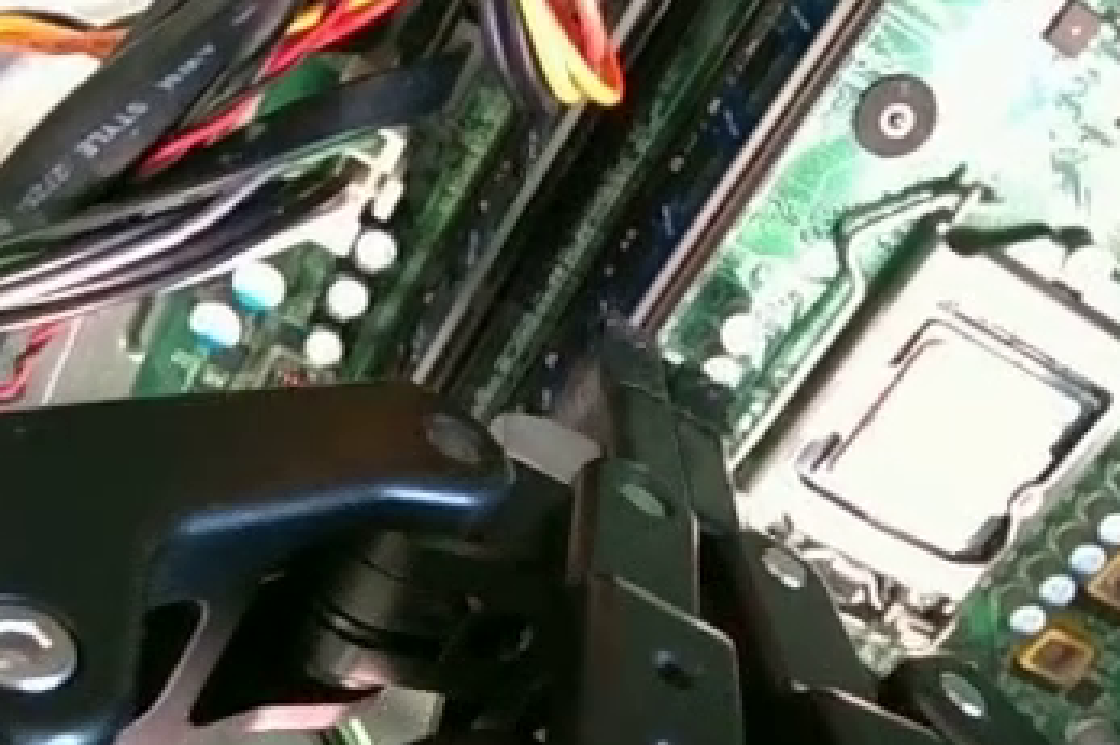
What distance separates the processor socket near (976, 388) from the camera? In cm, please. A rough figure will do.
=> The processor socket near (976, 388) sits about 20 centimeters away.
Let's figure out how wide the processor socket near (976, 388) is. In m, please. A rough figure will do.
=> Maybe 0.05 meters.
